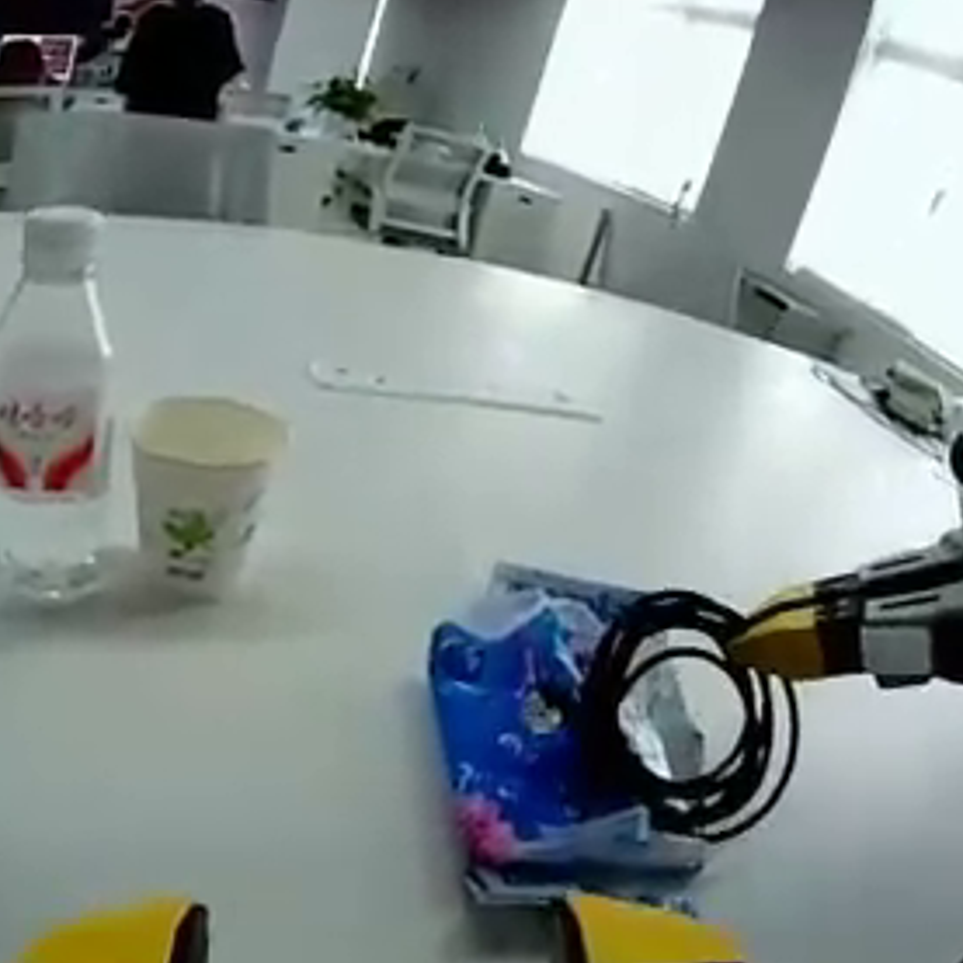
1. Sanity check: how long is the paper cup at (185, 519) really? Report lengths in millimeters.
about 92 millimeters
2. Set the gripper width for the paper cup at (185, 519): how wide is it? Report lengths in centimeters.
about 5.7 centimeters
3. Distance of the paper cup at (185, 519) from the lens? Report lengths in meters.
about 0.313 meters
